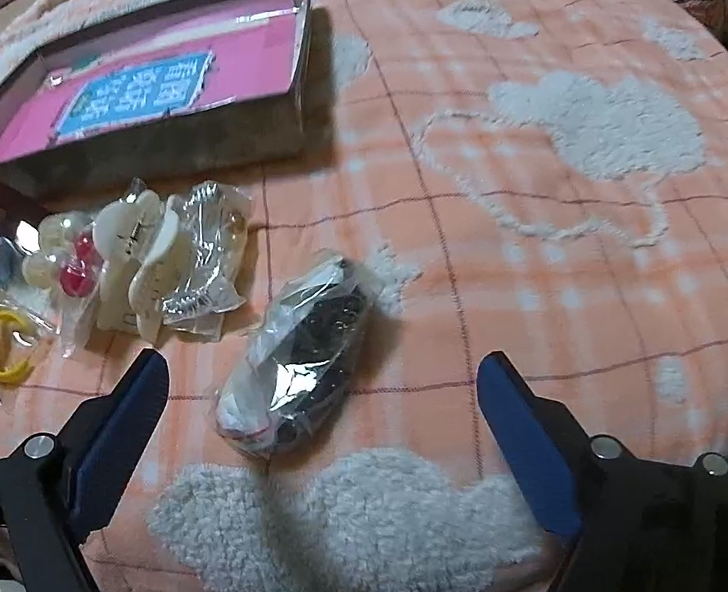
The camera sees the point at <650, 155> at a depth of 20.5 centimetres.
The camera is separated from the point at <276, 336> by 14.4 centimetres.
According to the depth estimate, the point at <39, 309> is 18.5 centimetres from the camera.
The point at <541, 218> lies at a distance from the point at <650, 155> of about 10.2 centimetres.
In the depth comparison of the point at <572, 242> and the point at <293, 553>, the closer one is the point at <293, 553>.
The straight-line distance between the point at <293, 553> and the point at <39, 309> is 17.5 centimetres.
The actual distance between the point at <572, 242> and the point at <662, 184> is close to 8.5 centimetres.
